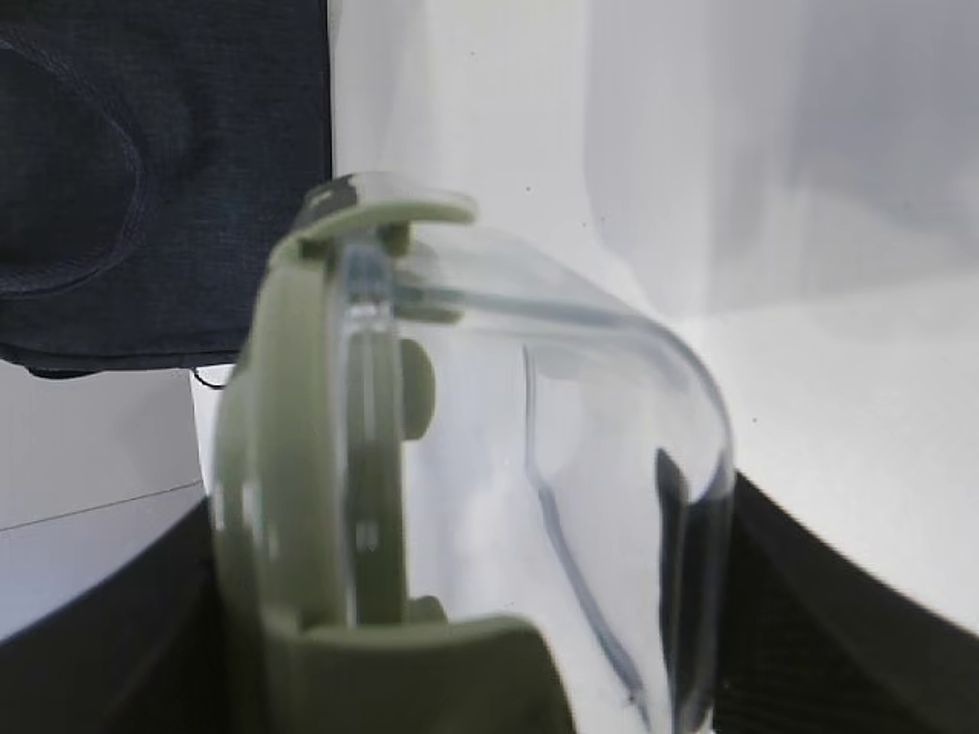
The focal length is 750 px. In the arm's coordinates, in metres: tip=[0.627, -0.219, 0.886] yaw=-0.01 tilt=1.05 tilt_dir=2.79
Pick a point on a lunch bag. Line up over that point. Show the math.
Lunch bag: at (155, 153)
Where the gripper would land: (886, 410)
Offset right in the image ≈ -0.329 m
Offset up in the image ≈ 0.086 m
Image right, in the arm's axes = (cos(yaw), sin(yaw)) = (cos(-0.01), sin(-0.01)) = (1.000, -0.010)
Image up, in the arm's axes = (-sin(yaw), cos(yaw)) = (0.010, 1.000)
Move = offset right × image right + offset up × image up = -0.329 × (1.000, -0.010) + 0.086 × (0.010, 1.000) = (-0.328, 0.089) m
Target = tip + move = (0.627, -0.219) + (-0.328, 0.089) = (0.299, -0.130) m
Distance to move = √((-0.328)² + 0.089²) = 0.340 m
Lined up already (within 0.02 m)? 0.340 ≥ 0.02, so no
